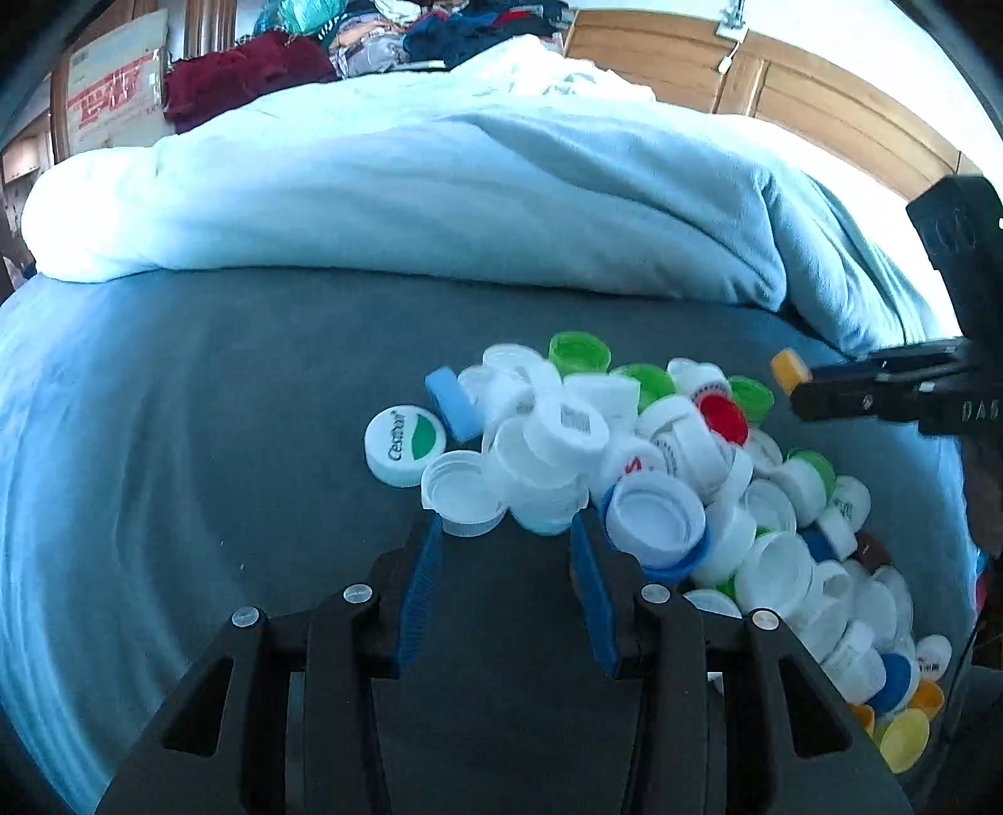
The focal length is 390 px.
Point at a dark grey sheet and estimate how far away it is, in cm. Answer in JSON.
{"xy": [250, 389], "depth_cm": 15.7}
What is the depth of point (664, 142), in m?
0.223
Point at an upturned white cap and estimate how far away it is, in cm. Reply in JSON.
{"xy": [462, 493], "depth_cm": 12.9}
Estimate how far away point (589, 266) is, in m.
0.230
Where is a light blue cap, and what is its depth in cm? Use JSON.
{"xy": [452, 404], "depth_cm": 14.6}
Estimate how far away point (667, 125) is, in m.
0.279
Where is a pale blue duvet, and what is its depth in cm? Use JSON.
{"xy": [438, 187], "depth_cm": 23.1}
